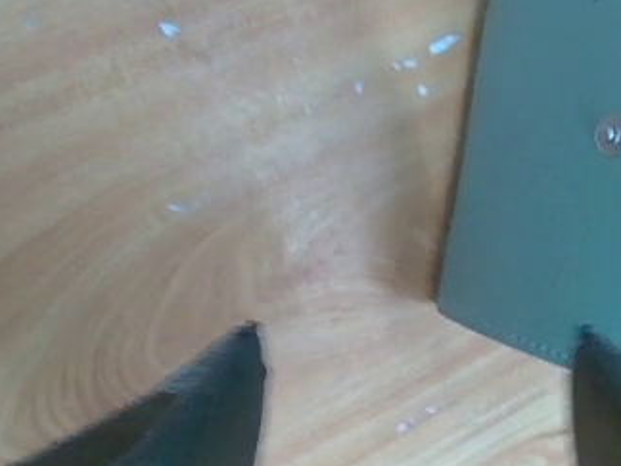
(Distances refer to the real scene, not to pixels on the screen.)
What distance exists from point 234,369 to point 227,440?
0.011 metres

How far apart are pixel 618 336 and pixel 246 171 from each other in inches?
3.74

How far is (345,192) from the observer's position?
211 mm

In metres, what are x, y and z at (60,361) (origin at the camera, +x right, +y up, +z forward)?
(-0.055, -0.029, 0.193)

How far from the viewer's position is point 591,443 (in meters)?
0.121

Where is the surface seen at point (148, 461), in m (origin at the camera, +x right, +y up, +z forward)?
(-0.017, -0.024, 0.090)

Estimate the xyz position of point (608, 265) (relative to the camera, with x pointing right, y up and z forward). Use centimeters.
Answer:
(6.9, -0.8, 18.4)

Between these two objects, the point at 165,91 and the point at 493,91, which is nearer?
the point at 165,91

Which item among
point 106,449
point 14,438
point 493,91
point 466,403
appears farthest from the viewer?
point 466,403

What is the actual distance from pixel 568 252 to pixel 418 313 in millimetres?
48

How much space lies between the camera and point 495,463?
0.791ft

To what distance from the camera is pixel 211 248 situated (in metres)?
0.201

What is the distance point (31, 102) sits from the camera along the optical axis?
183 millimetres

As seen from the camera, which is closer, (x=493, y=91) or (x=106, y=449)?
(x=106, y=449)

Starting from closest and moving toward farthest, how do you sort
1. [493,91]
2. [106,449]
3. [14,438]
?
1. [106,449]
2. [14,438]
3. [493,91]

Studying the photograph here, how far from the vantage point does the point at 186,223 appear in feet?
0.651

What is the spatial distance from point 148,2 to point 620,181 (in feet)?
0.370

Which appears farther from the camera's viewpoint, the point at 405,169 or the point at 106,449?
the point at 405,169

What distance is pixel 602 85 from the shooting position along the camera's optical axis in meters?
0.189

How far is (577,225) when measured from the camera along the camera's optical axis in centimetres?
19.1

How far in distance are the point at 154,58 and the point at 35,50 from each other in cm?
2.4

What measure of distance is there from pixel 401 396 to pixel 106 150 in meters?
0.100

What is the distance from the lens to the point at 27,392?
0.191 m
